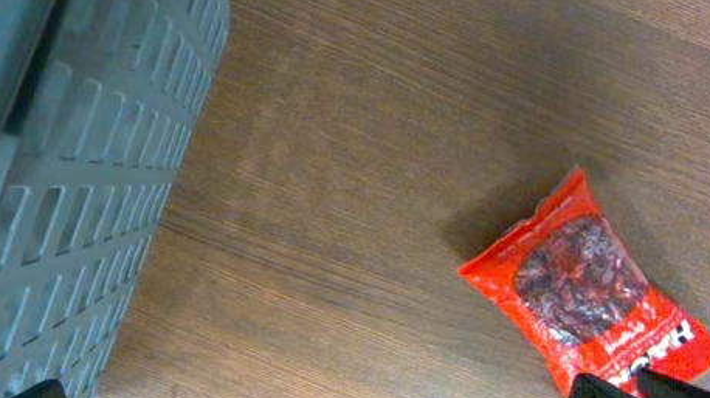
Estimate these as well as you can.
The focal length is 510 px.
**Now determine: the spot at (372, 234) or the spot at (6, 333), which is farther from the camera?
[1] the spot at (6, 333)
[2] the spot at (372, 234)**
2

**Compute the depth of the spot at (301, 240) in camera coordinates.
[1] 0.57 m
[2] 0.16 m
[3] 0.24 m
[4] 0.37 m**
4

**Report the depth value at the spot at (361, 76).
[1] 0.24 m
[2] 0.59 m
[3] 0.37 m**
3

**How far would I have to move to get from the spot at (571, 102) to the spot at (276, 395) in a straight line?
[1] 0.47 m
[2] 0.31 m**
2

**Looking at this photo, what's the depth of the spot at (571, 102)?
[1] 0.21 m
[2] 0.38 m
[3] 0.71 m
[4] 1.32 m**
2

